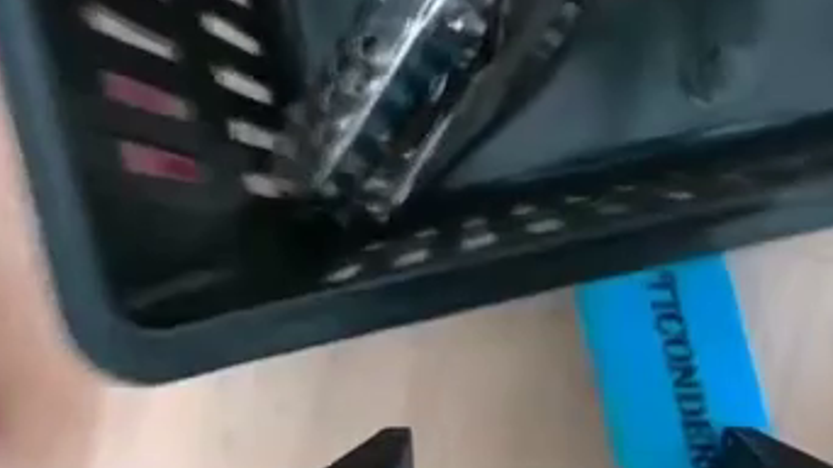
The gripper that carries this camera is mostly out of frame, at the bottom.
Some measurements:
The up/down move of the end effector in its own frame that lines it up with the black tray located at (512, 149) is 3.8 cm up.
